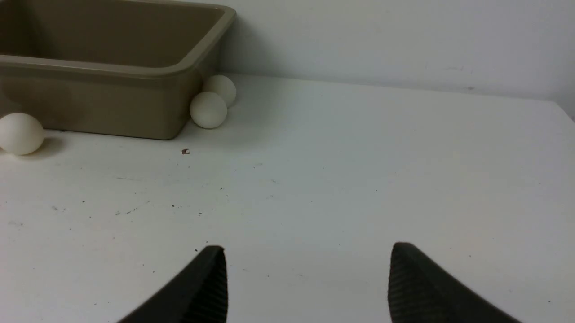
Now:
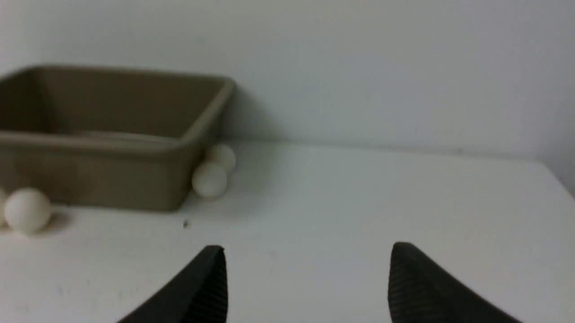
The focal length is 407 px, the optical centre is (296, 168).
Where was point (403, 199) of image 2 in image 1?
[408, 136]
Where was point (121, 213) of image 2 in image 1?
[118, 141]
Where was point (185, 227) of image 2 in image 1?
[183, 155]
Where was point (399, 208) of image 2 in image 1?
[404, 144]
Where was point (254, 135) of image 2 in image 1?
[256, 68]
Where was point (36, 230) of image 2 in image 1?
[27, 153]
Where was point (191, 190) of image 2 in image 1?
[190, 119]
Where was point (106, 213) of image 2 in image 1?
[101, 141]
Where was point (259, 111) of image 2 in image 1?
[261, 41]
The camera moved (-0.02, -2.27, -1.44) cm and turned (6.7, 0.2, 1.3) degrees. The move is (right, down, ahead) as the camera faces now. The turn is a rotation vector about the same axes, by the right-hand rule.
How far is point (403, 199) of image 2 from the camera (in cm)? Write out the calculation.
Match in image 1: (408, 136)
Lens distortion: small
Without the rotation = (408, 136) rotated by (-6.7, -0.2, -1.3) degrees = (406, 181)
Parallax in y = 181 − 199 = -18 px
Pixels from centre = 181 − 168 = 13 px
Depth = (focal length × move down − pixels from centre × move ahead) ÷ parallax = (407 × (-2.27) − 13 × (-1.44)) ÷ (-18) = (-923.89 − (-18.72)) ÷ (-18) = -905.17 ÷ (-18) = 50.3 cm
